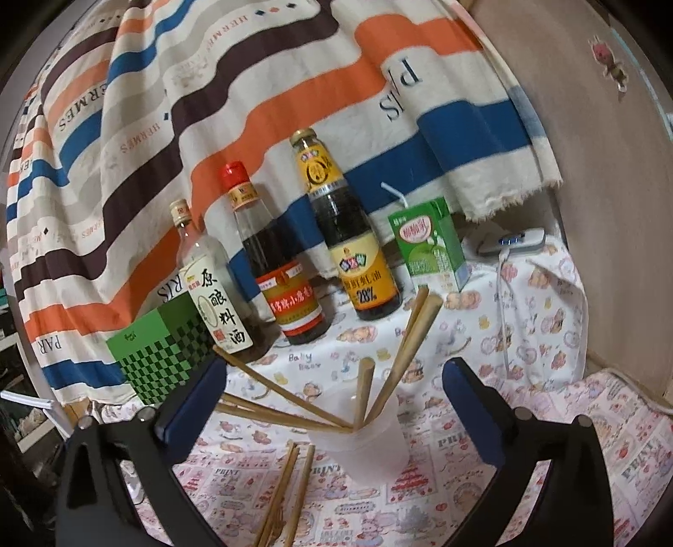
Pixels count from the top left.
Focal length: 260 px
**Question:** How far is the spot at (205, 97) from me, looking through this camera?
**Answer:** 28.6 centimeters

**Question:** Hey, which is nearer the camera, the cup or the spot at (332, 274)? It may not be in the frame, in which case answer absent.
**Answer:** the cup

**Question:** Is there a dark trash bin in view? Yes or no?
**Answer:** no

